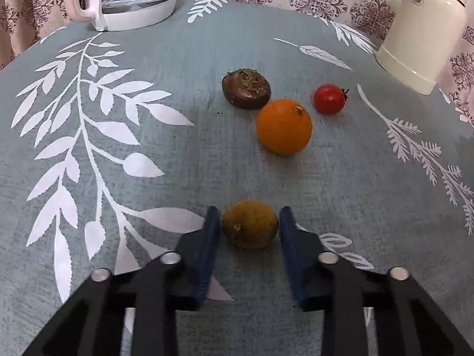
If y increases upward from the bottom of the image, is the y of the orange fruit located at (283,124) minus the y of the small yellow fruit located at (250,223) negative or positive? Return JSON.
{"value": "positive"}

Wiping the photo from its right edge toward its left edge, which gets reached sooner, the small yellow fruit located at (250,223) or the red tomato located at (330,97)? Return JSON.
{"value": "the red tomato"}

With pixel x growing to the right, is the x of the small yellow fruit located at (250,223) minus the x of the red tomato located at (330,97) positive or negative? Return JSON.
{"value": "negative"}

